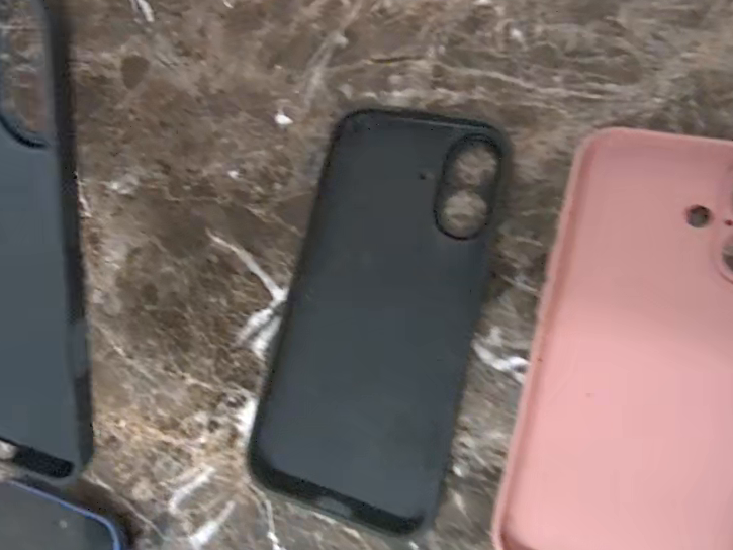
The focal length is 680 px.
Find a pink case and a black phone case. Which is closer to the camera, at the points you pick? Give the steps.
Pink case: pixel (667, 341), depth ≈ 22.8 cm
Black phone case: pixel (384, 299), depth ≈ 26.3 cm
Depths: 22.8 < 26.3
Closer to the camera: pink case
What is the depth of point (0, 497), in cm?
28.9
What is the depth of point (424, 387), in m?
0.251
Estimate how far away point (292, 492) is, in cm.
25.8
